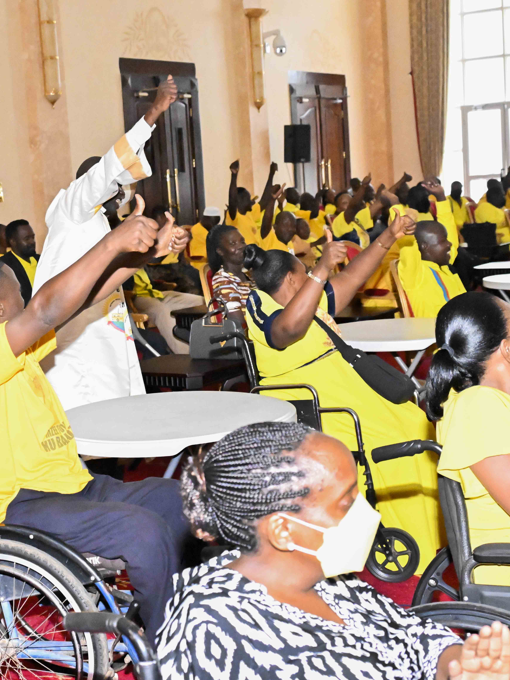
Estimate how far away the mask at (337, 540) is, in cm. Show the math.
Endpoints: (286, 547), (379, 524)
Physical size ≈ 14.0 cm
Size in pixels = √((379 − 286)² + (547 − 524)²) = 96 px
Focal length ≈ 1220 px
Depth = focal length × physical size / size in pixels = 1220 × 14.0 / 96 = 177.9 cm
